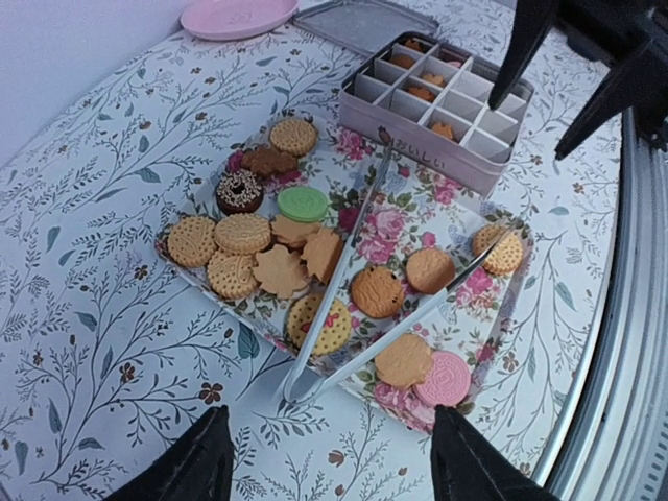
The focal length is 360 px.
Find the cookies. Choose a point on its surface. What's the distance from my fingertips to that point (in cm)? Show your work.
Where the fingertips would meet: at (332, 425), depth: about 9.4 cm
Cookies: at (282, 251), depth: about 27.8 cm
Ahead = object depth - fingertip depth = 27.8 - 9.4 = 18.4 cm
Right of the fingertips: about -3.8 cm
Down from the fingertips: about -4.7 cm
Distance = sqrt(ahead^2 + right^2 + down^2) = sqrt(18.4^2 + (-3.8)^2 + (-4.7)^2) = 19.4 cm
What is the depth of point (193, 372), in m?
0.250
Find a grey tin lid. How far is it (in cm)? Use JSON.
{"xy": [363, 21], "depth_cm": 50.4}
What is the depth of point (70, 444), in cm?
21.0
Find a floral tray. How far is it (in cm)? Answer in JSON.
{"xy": [459, 297], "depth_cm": 28.1}
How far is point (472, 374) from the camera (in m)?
0.249
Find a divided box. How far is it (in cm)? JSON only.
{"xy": [475, 141], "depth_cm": 31.6}
